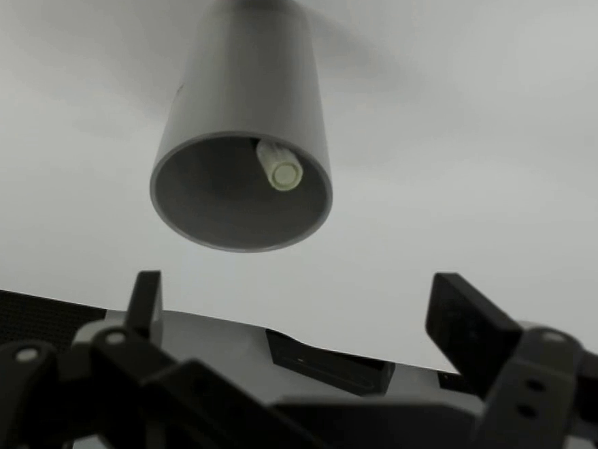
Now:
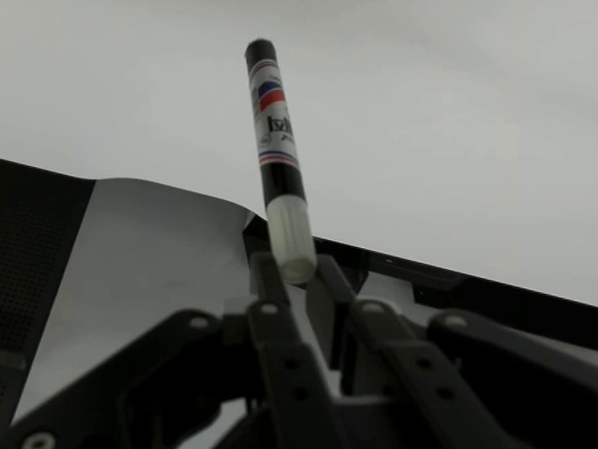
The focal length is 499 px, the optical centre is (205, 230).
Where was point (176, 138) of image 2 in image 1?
[216, 286]
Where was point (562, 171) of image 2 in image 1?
out of view
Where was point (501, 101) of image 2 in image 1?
[545, 261]
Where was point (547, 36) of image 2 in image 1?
[592, 216]
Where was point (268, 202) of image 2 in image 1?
moved
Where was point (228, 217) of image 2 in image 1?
hidden
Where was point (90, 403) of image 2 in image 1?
on the gripper
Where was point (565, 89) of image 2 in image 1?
out of view
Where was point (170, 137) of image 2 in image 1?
[210, 285]
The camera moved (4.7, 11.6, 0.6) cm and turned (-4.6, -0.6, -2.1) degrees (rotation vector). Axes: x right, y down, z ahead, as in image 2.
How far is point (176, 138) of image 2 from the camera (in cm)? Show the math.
Match in image 1: (216, 286)
Lens distortion: small
Corrected for the turn = (216, 286) rotated by (4.6, 0.6, 2.1) degrees = (220, 246)
Parallax in y = 246 - 138 = 108 px
Pixels from centre = 246 - 230 = 16 px
Depth = (focal length * move down - pixels from centre * move ahead) / parallax = (499 * 11.6 - 16 * 0.6) / 108 = (5788.4 - 9.6) / 108 = 5778.8 / 108 = 53.5 cm
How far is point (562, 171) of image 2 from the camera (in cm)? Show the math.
Match in image 1: out of view, so can't triangulate
Depth by eye ≈ 49.4 cm
